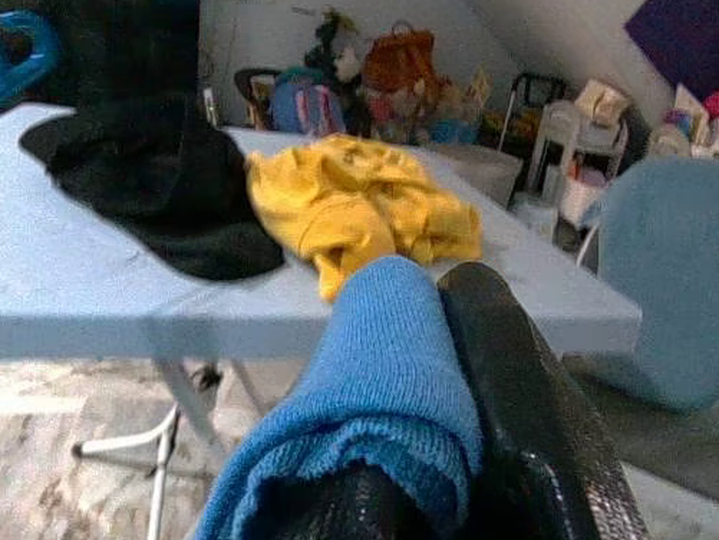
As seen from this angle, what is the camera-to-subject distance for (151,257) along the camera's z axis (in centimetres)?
55.3

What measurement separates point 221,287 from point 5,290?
0.166 meters

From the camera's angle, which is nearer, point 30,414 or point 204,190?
point 204,190

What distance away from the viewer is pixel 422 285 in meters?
0.085

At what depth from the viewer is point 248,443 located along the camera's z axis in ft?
0.212

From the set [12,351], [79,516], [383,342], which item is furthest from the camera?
[79,516]

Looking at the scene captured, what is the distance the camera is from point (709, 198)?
3.462 ft

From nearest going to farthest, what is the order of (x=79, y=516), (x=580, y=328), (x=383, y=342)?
(x=383, y=342) → (x=580, y=328) → (x=79, y=516)

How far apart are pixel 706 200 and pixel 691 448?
1.476ft

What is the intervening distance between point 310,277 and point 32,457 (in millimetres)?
1065

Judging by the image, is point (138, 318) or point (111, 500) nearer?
point (138, 318)

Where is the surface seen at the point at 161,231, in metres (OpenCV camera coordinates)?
(-0.190, -0.037, 0.567)

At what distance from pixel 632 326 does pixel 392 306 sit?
578 mm

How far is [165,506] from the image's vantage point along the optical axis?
1.219 m

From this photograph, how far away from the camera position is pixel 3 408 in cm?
141.6

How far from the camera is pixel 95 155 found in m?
0.640

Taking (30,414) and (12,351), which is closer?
(12,351)

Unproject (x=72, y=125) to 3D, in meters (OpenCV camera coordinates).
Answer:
(-0.316, -0.159, 0.652)

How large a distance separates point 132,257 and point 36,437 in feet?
3.397

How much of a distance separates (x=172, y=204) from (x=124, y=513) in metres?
0.873

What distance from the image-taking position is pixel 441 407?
62 millimetres

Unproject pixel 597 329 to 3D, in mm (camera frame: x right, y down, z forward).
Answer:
(238, 59, 573)

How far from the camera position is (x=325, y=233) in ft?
1.755
